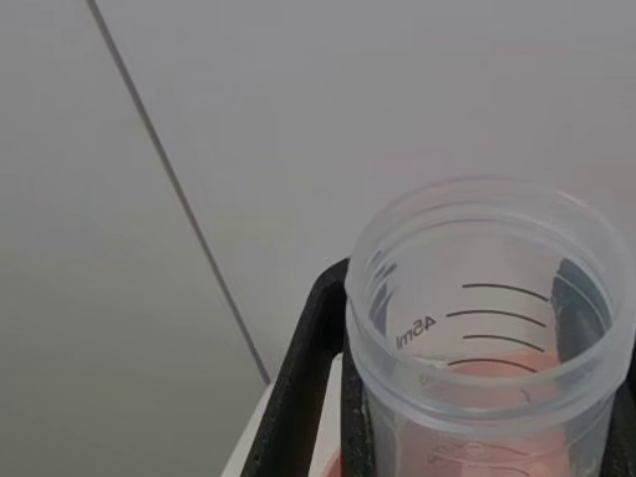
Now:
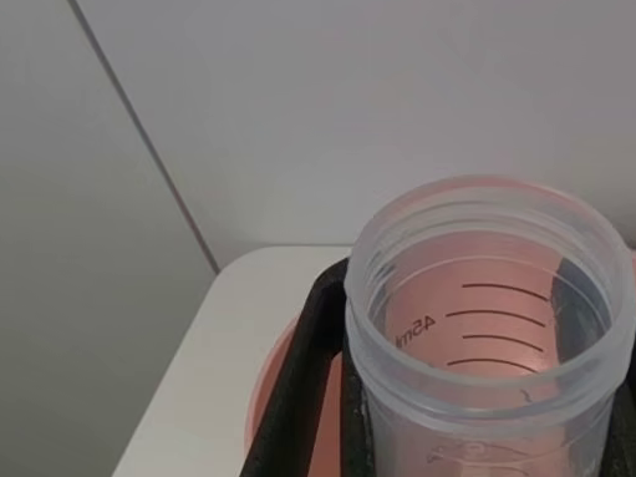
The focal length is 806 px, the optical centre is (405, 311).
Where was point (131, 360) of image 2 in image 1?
[182, 458]
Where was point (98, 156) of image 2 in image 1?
[174, 275]
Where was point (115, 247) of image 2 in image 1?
[179, 354]
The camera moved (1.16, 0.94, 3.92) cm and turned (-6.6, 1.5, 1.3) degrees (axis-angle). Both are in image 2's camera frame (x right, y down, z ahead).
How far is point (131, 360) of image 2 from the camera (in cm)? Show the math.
In image 1: (182, 458)
Lens distortion: small
Without the rotation = (182, 458) rotated by (6.6, -1.5, -1.3) degrees = (165, 370)
Disparity in x = 165 - 131 = 34 px
Pixels from centre = 165 - 405 = -240 px
Depth = (focal length * move right - pixels from centre * move ahead) / disparity = (806 * 1.16 - (-240) * 3.92) / 34 = (934.96 - (-940.8)) / 34 = 1875.76 / 34 = 55.2 cm
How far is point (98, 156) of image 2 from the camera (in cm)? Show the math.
In image 1: (174, 275)
Lens distortion: small
Without the rotation = (174, 275) rotated by (6.6, -1.5, -1.3) degrees = (146, 186)
Disparity in x = 146 - 98 = 48 px
Pixels from centre = 146 - 405 = -259 px
Depth = (focal length * move right - pixels from centre * move ahead) / disparity = (806 * 1.16 - (-259) * 3.92) / 48 = (934.96 - (-1015.28)) / 48 = 1950.24 / 48 = 40.6 cm
